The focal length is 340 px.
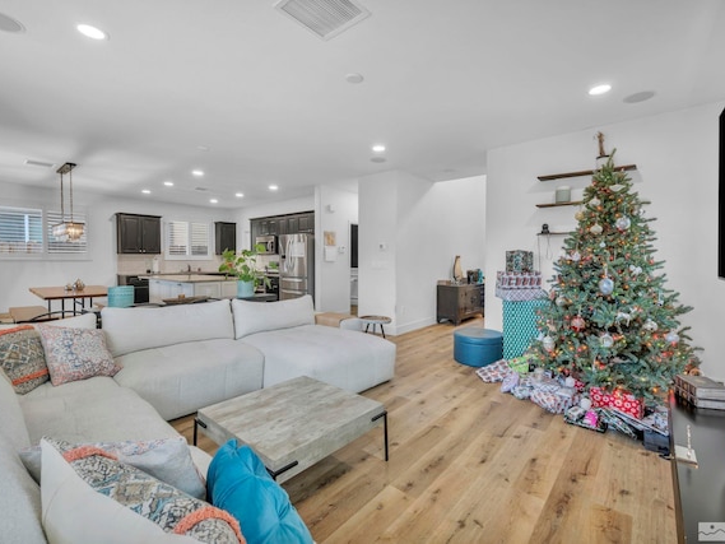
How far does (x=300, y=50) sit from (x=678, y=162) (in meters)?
3.64

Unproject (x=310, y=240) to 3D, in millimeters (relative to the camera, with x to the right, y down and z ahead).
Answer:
(-1088, -668, 7145)

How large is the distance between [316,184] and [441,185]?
7.80 ft

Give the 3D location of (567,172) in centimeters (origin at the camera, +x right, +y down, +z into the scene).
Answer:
(234, -113, 383)

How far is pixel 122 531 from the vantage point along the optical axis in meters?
0.58

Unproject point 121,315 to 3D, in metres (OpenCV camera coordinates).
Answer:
(-1.99, 0.36, 2.86)

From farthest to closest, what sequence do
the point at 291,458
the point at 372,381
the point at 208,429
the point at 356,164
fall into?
the point at 356,164 > the point at 372,381 > the point at 208,429 > the point at 291,458

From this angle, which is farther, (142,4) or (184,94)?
(184,94)

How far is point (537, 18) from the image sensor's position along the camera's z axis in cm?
198

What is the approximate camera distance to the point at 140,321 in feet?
9.54

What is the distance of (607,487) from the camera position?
1.88m

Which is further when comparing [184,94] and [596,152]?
[596,152]

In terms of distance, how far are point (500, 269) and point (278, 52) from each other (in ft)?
11.2

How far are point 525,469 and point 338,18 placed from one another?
2.90 metres

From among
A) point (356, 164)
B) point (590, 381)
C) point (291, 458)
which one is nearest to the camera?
point (291, 458)

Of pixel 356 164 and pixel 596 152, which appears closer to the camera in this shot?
pixel 596 152

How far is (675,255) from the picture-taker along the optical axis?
3275 mm

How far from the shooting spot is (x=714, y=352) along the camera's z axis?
10.2 feet

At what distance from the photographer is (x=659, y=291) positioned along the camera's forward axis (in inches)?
106

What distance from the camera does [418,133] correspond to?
382cm

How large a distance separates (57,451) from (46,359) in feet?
6.55

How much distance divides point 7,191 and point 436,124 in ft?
26.3

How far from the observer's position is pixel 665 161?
3309 millimetres
